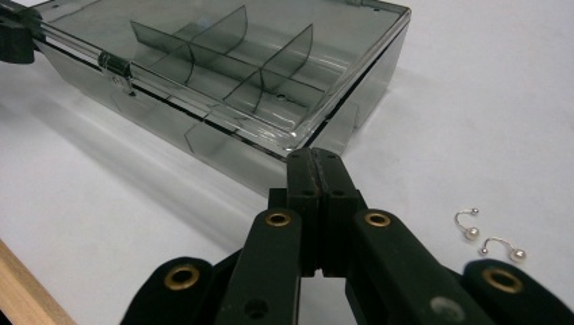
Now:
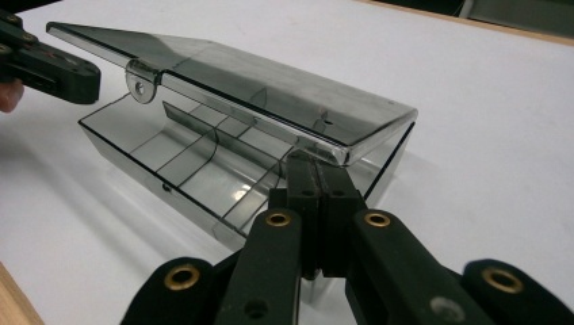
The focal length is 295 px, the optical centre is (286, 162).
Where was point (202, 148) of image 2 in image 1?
[174, 71]
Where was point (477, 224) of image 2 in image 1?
[477, 131]
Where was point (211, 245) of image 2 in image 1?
[188, 163]
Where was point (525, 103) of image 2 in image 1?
[530, 18]
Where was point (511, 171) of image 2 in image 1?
[513, 81]
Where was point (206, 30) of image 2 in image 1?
out of view
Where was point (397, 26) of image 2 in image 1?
out of view
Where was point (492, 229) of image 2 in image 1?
[493, 135]
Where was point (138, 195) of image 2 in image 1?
[108, 120]
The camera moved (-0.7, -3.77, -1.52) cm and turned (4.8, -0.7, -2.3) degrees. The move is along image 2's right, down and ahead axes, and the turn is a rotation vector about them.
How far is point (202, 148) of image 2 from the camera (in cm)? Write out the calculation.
Same point in image 1: (174, 71)
Lens distortion: small
With the camera's turn undone = (174, 71) rotated by (-4.8, 0.7, 2.3) degrees = (184, 94)
Disparity in y = 94 - 148 = -54 px
Pixels from centre = 94 - 162 = -68 px
Depth = (focal length · move down - pixels from centre · move ahead) / disparity = (295 · (-3.77) - (-68) · (-1.52)) / (-54) = (-1112.15 - 103.36) / (-54) = -1215.51 / (-54) = 22.5 cm
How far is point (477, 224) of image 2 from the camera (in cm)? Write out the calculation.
Same point in image 1: (477, 131)
Lens distortion: small
With the camera's turn undone = (477, 131) rotated by (-4.8, 0.7, 2.3) degrees = (482, 163)
Disparity in y = 163 - 224 = -61 px
Pixels from centre = 163 - 162 = 1 px
Depth = (focal length · move down - pixels from centre · move ahead) / disparity = (295 · (-3.77) - 1 · (-1.52)) / (-61) = (-1112.15 - (-1.52)) / (-61) = -1110.63 / (-61) = 18.2 cm
